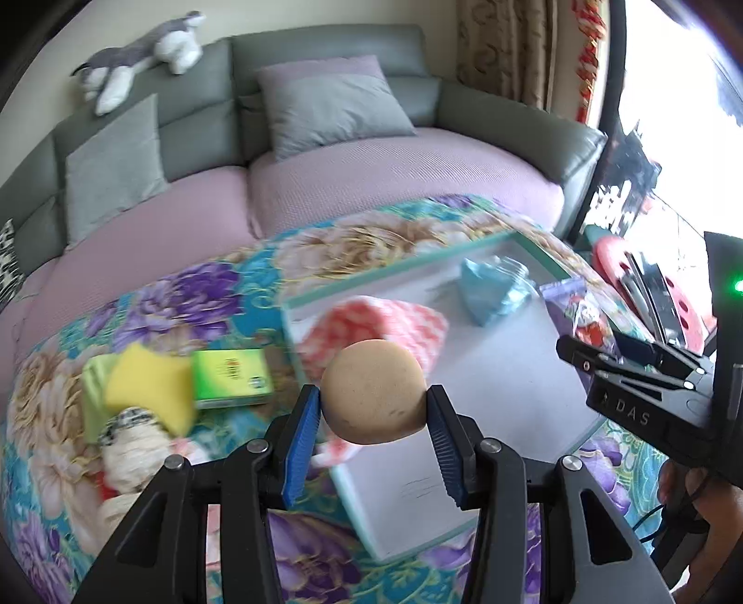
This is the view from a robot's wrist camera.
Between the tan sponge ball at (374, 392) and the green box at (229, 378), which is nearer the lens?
the tan sponge ball
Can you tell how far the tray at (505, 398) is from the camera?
roughly 8.4 inches
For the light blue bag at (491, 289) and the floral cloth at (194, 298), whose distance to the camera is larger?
the floral cloth
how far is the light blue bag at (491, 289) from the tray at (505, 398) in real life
roughly 3.7 inches
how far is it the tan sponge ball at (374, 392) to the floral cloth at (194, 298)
roughly 11.6 inches
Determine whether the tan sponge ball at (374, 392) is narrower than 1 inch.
no
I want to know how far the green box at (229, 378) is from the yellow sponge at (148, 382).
roughly 3.3 inches
